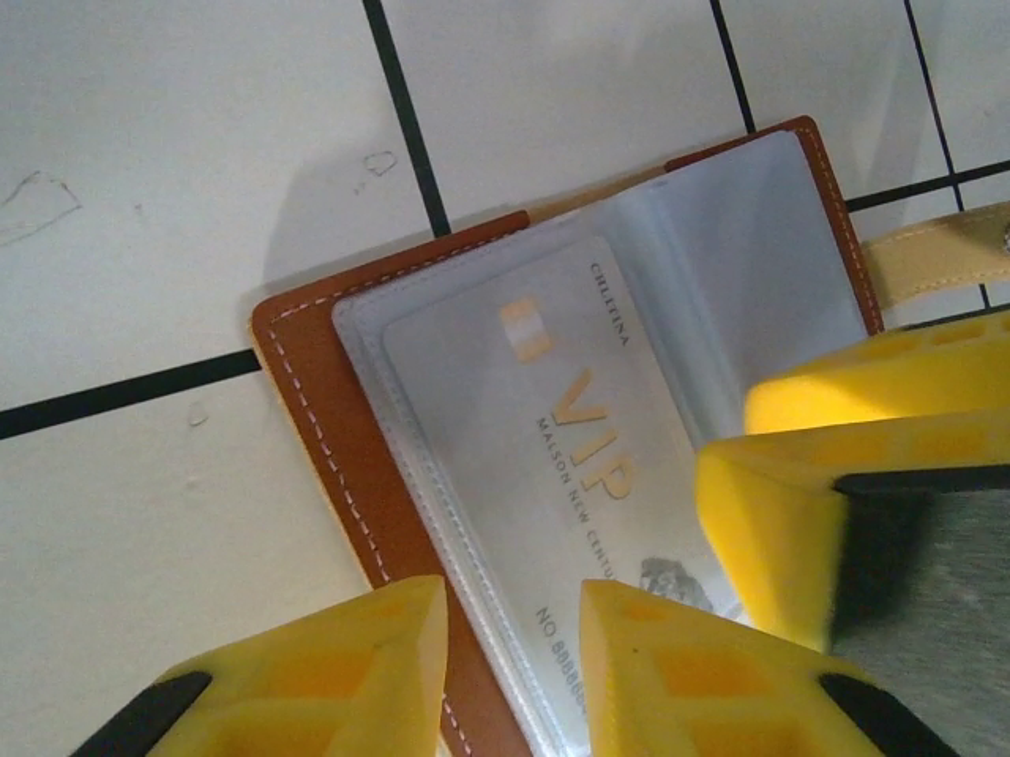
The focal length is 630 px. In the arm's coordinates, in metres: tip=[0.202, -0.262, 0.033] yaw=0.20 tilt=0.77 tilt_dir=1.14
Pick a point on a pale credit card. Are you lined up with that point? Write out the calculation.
Pale credit card: at (553, 437)
Where the gripper would land if lowered straight down: (462, 590)
Error right in the picture ≈ 0.019 m
Error up in the picture ≈ 0.027 m
Picture right, in the arm's axes = (cos(yaw), sin(yaw)) = (cos(0.20), sin(0.20)) = (0.980, 0.199)
Picture up, in the arm's axes = (-sin(yaw), cos(yaw)) = (-0.199, 0.980)
Move = error right × picture right + error up × picture up = 0.019 × (0.980, 0.199) + 0.027 × (-0.199, 0.980) = (0.013, 0.030) m
Target = tip + move = (0.202, -0.262) + (0.013, 0.030) = (0.215, -0.232) m
Distance to move = √(0.013² + 0.030²) = 0.033 m
Lined up (within 0.02 m)? 0.033 ≥ 0.02, so no
